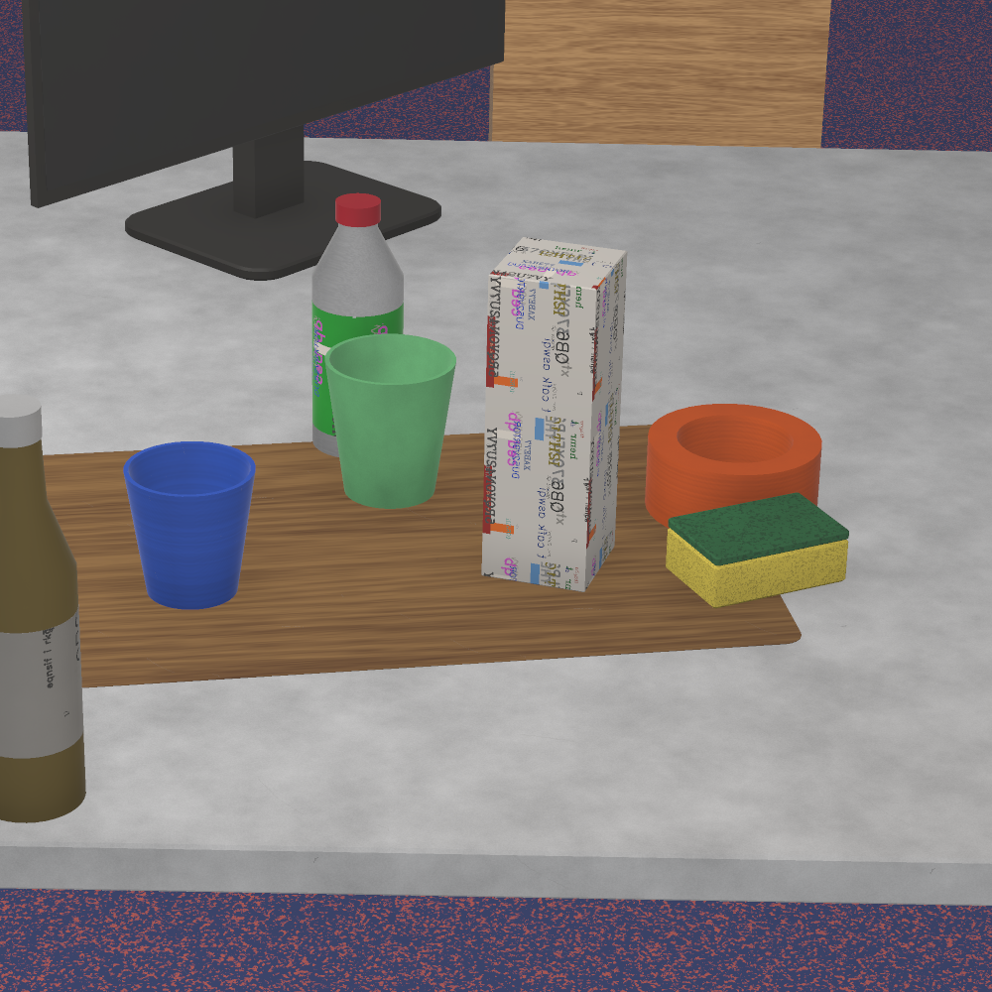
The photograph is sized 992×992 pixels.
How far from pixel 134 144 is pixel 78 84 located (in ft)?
0.258

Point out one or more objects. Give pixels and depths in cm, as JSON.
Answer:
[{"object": "sponge", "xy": [757, 550], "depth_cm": 188.6}]

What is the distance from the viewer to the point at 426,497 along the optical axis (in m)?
2.019

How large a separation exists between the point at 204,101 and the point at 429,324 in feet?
0.843

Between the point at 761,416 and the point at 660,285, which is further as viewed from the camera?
the point at 660,285

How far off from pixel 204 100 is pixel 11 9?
3.523 m

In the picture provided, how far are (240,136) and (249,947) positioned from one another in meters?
0.910

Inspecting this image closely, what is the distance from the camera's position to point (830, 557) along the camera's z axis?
191.4cm

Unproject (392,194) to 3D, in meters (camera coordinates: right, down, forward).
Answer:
(-0.085, -0.247, 2.523)

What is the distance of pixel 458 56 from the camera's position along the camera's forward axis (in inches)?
101.39

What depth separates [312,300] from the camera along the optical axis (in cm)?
205.3

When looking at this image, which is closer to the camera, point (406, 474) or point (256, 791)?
point (256, 791)

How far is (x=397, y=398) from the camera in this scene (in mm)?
1963

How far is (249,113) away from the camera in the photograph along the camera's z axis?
7.902 feet

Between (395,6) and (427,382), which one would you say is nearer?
(427,382)

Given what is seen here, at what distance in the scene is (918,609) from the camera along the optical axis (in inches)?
74.70

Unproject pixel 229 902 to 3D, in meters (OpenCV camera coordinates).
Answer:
(-0.263, 0.401, 3.040)

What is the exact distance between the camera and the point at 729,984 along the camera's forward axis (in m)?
2.930
